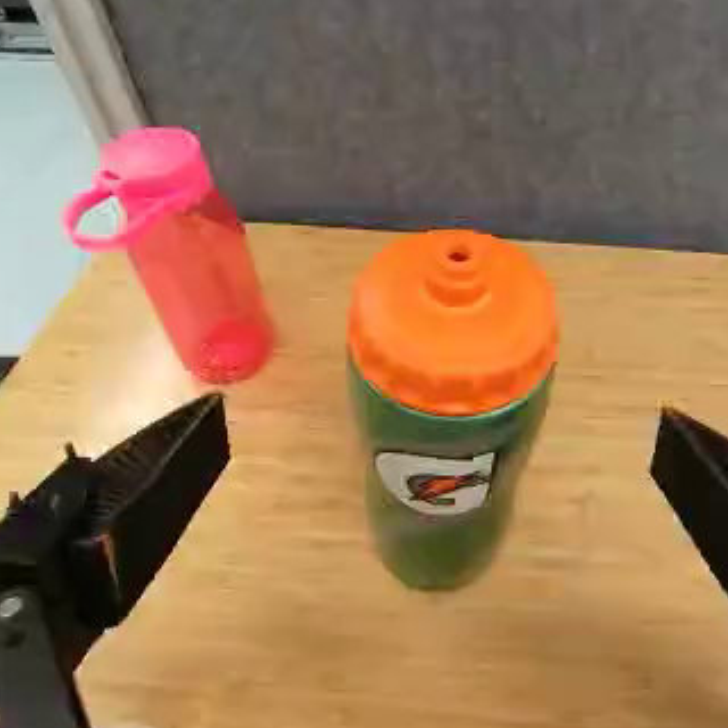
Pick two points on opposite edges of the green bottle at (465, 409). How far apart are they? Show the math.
True size ~ 6.2 cm
Edges: (356, 409), (544, 409)
Size in the image = 544 - 356 = 188 px
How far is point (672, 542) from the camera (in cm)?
31.6
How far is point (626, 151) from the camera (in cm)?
45.3
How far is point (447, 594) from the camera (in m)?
0.295
